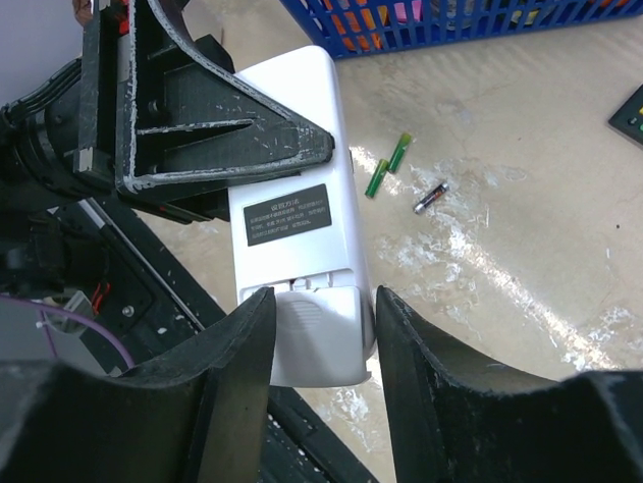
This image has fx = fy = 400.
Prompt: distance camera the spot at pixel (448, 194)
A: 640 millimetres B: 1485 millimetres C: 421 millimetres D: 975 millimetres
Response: C

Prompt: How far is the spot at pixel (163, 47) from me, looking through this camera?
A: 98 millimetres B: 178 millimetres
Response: B

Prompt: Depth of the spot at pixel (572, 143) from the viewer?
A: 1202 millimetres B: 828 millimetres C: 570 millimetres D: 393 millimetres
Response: D

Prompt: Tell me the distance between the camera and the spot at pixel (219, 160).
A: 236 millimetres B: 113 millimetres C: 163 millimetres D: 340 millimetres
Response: C

